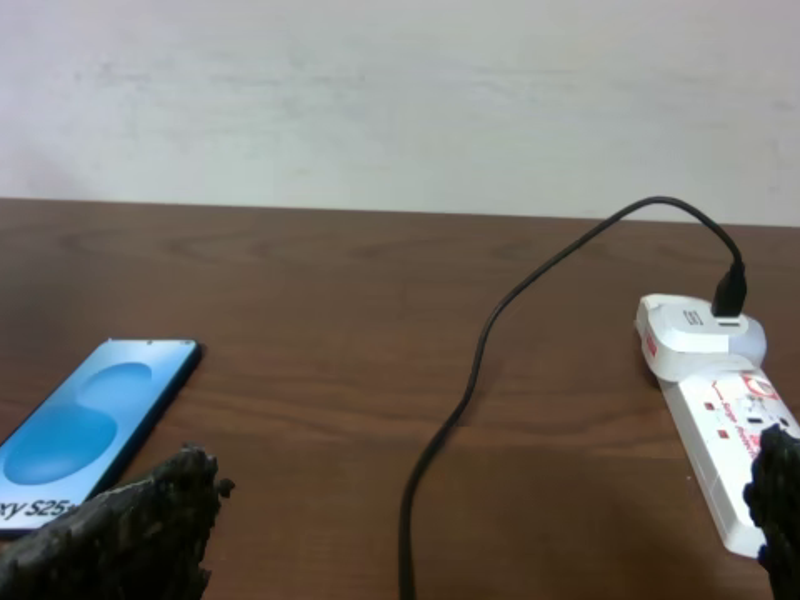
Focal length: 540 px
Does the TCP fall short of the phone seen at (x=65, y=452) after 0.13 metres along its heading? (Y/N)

Y

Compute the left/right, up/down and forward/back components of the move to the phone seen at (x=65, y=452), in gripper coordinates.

0.225 metres left, then 0.132 metres down, then 0.163 metres forward

